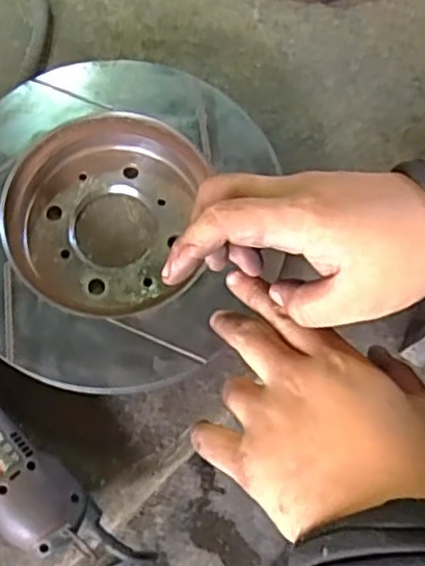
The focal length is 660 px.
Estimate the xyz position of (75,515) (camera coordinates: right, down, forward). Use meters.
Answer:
(-0.089, 0.148, 0.428)

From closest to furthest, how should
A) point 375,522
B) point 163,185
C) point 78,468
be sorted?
point 375,522
point 78,468
point 163,185

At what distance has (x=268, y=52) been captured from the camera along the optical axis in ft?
1.88

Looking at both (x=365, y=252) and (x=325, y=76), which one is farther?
(x=325, y=76)

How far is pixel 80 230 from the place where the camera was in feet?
1.70

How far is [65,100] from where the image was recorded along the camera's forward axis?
499mm

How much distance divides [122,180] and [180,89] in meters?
0.09

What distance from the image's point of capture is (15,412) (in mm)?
467

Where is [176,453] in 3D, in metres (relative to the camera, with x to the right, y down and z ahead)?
(-0.028, 0.122, 0.492)

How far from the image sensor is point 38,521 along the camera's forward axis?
418 mm

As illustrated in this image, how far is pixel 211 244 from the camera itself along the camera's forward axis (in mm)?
296

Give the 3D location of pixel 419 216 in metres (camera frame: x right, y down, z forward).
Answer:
(0.089, -0.030, 0.301)

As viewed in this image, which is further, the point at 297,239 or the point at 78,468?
the point at 78,468

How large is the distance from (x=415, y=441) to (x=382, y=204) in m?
0.10

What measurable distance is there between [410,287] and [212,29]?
1.202ft

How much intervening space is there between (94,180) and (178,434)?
20.7 cm

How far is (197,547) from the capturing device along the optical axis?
67.9cm

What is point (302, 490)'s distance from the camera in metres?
0.30

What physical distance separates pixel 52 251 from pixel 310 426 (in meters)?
0.27

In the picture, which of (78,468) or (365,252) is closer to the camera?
(365,252)

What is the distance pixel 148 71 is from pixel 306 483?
13.56 inches

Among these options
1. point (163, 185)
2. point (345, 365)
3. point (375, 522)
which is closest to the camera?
point (375, 522)

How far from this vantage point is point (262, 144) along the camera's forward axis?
0.50 meters
